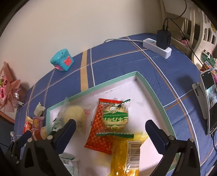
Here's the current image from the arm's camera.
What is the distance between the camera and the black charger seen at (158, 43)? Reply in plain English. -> Somewhere near 21.0 cm.
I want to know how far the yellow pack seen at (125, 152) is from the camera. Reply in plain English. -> Its depth is about 9.8 cm.
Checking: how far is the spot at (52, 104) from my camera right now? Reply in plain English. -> 25.3 cm from the camera.
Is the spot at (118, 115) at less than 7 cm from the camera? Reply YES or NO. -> NO.
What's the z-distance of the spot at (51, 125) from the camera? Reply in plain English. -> Maybe 19.9 cm.
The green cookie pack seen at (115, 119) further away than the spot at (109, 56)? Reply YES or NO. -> NO.
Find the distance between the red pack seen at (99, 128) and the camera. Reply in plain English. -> Looks like 15.9 cm.
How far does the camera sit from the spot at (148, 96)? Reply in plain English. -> Approximately 17.3 cm.
